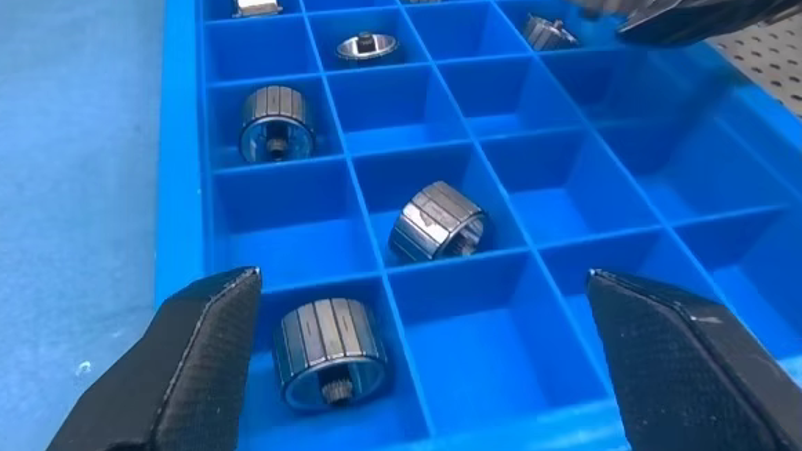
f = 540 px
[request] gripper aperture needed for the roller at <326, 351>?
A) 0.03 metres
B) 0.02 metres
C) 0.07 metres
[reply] A
